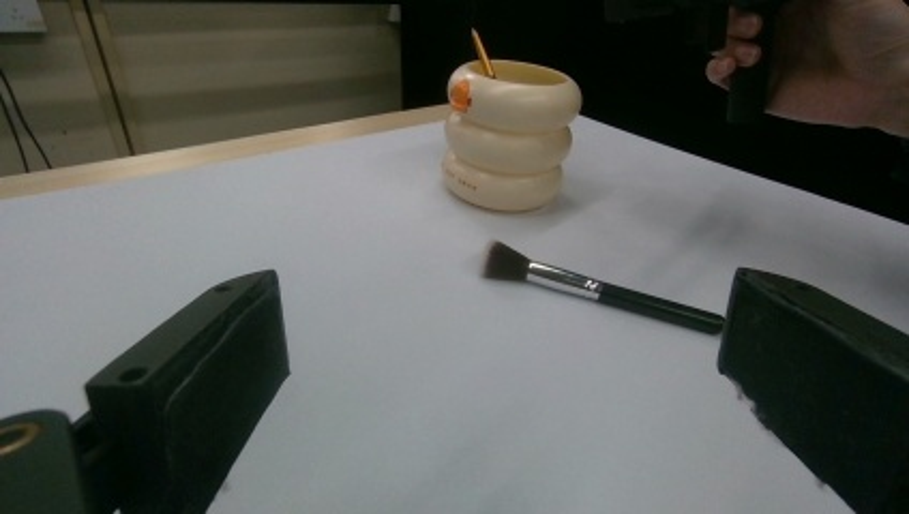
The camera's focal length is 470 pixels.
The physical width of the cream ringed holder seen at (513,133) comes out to 0.096 metres.
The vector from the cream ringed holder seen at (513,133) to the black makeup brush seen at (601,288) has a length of 0.128 metres.
